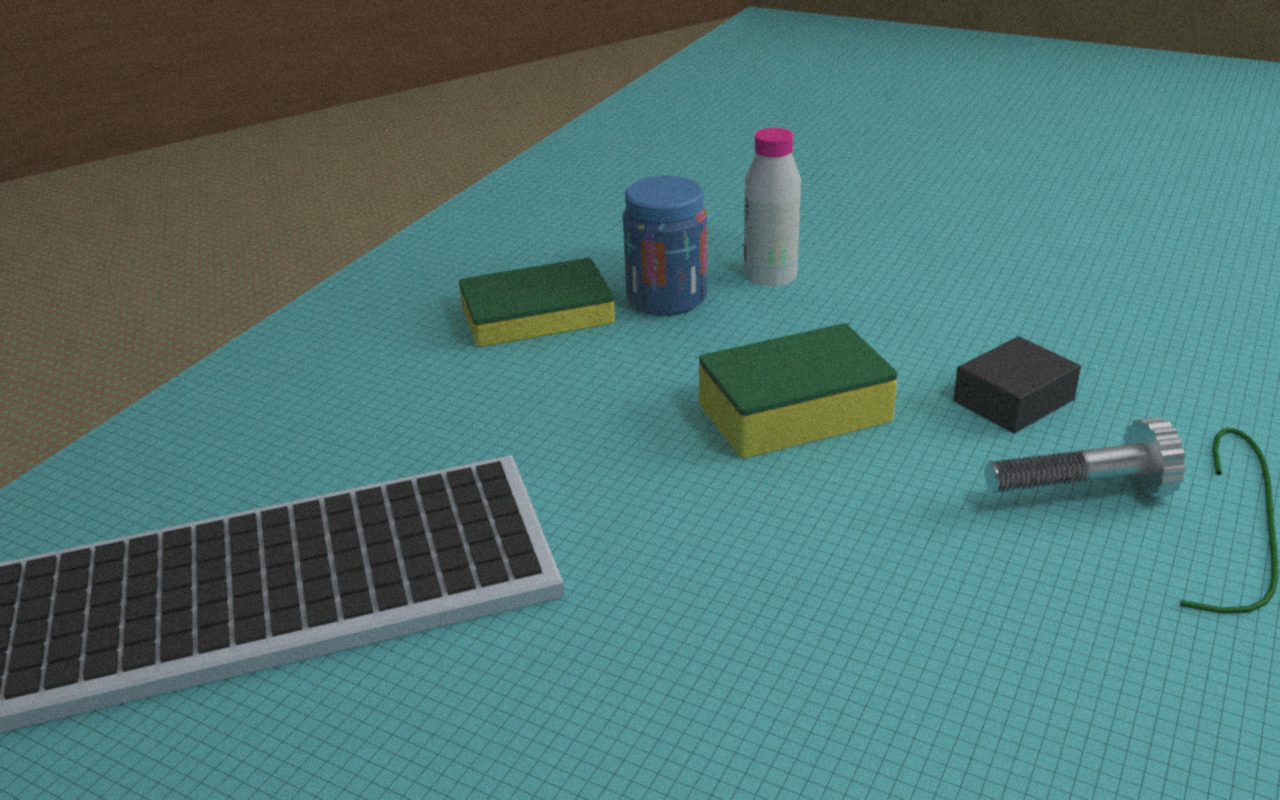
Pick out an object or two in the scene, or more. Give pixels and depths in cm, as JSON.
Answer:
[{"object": "keyboard", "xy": [265, 589], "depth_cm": 67.9}, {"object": "bolt", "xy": [1133, 460], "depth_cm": 72.5}]

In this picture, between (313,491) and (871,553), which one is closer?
(871,553)

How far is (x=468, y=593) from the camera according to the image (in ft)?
2.198

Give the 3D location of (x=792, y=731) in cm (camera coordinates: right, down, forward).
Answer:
(7.6, 16.4, 59.8)

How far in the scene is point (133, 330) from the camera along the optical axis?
2.671 metres

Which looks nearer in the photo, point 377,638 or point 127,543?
point 377,638

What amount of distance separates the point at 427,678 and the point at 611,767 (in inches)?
4.57

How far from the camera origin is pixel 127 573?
0.690 metres

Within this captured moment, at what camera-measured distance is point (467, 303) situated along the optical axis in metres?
0.930

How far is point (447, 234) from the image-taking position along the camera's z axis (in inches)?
43.08

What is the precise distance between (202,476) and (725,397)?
0.348m

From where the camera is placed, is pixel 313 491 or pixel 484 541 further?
pixel 313 491

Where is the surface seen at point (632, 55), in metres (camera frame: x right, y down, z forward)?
(-0.026, -1.198, 4.197)

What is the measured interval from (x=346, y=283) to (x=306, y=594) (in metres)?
0.412

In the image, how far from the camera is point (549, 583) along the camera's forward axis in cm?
67.6

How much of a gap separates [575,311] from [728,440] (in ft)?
0.629

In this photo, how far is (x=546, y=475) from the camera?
2.568 ft

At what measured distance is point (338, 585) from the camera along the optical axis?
0.675m
